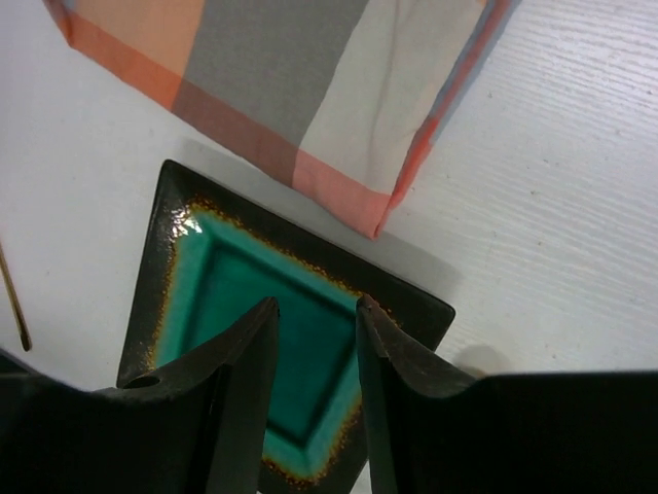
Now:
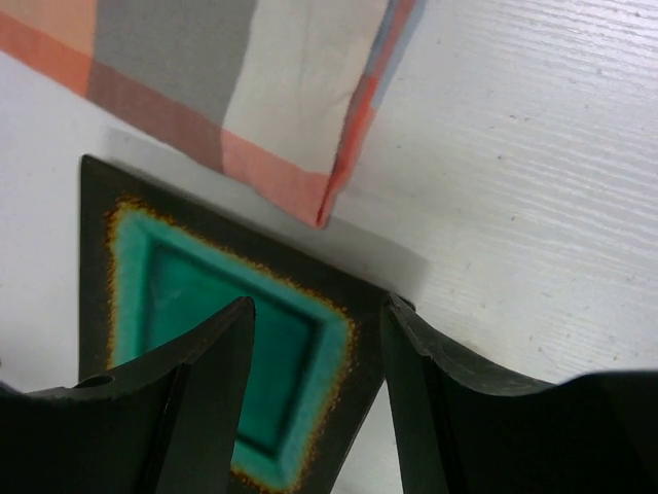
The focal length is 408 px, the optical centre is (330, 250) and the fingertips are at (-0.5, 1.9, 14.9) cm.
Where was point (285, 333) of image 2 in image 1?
[330, 331]
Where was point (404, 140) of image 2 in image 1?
[454, 172]
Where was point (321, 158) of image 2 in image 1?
[385, 181]
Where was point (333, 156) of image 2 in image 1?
[395, 181]
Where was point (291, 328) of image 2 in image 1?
[337, 326]
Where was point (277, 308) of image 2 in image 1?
[325, 307]
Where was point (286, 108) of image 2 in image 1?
[358, 137]
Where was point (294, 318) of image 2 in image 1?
[341, 317]
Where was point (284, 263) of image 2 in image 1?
[339, 268]
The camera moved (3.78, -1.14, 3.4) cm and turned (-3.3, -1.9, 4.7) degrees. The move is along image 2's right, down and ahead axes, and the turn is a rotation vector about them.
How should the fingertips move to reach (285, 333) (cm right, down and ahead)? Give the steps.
In image 1: (330, 331)
Lens distortion: small
Without the rotation = (330, 331) rotated by (3.3, 1.9, -4.7) degrees = (349, 306)
Shift in x = 349 − 285 = 64 px
Pixels from centre = 349 − 330 = 19 px
Depth = (focal length × move right − pixels from centre × move ahead) ÷ shift = (408 × 3.78 − 19 × 3.4) ÷ 64 = (1542.24 − 64.6) ÷ 64 = 1477.64 ÷ 64 = 23.1 cm
Right of the camera = (x − centre x) × depth ÷ focal length = (285 − 330) × 23.1 ÷ 408 = -2.5 cm
Down from the camera = (y − centre y) × depth ÷ focal length = (333 − 250) × 23.1 ÷ 408 = 4.7 cm
From the fingertips = (right, down, depth) − fingertips = (-2.5, 4.7, 23.1) − (-0.5, 1.9, 14.9) = (-2.0, 2.8, 8.2) cm
Between the fingers? no
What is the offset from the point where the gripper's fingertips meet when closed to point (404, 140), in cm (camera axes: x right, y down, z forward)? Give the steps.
In image 1: (454, 172)
Lens distortion: small
Without the rotation = (454, 172) rotated by (3.3, 1.9, -4.7) degrees = (463, 136)
Shift in x = 463 − 404 = 59 px
Pixels from centre = 463 − 330 = 133 px
Depth = (focal length × move right − pixels from centre × move ahead) ÷ shift = (408 × 3.78 − 133 × 3.4) ÷ 59 = (1542.24 − 452.2) ÷ 59 = 1090.04 ÷ 59 = 18.5 cm
Right of the camera = (x − centre x) × depth ÷ focal length = (404 − 330) × 18.5 ÷ 408 = 3.4 cm
Down from the camera = (y − centre y) × depth ÷ focal length = (140 − 250) × 18.5 ÷ 408 = -5.0 cm
From the fingertips = (right, down, depth) − fingertips = (3.4, -5.0, 18.5) − (-0.5, 1.9, 14.9) = (3.9, -6.9, 3.6) cm
Between the fingers? no
